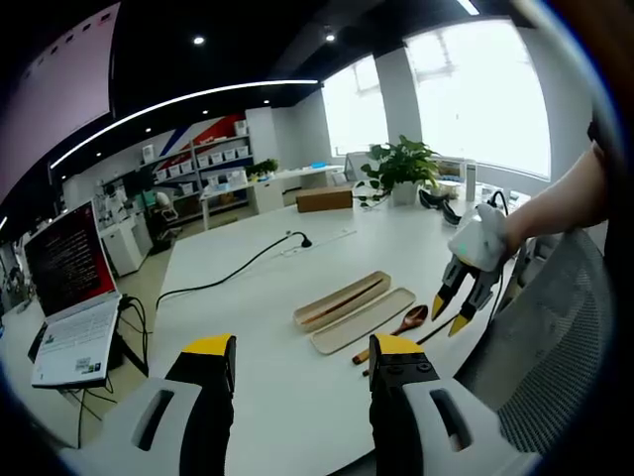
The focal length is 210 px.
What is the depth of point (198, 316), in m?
0.45
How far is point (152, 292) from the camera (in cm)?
203.5
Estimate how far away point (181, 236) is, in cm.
386.8
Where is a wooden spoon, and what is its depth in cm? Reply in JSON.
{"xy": [412, 319], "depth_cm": 34.6}
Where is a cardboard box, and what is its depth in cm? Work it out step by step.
Location: (329, 197)
Opposite edges: (296, 201), (351, 196)
Apparent size = √((351 - 296)² + (201 - 196)²) = 55 px
Physical size ≈ 29.7 cm
Distance from the camera = focal length × physical size / apparent size = 210 × 29.7 / 55 = 113.4 cm
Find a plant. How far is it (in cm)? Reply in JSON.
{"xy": [403, 163], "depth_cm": 94.8}
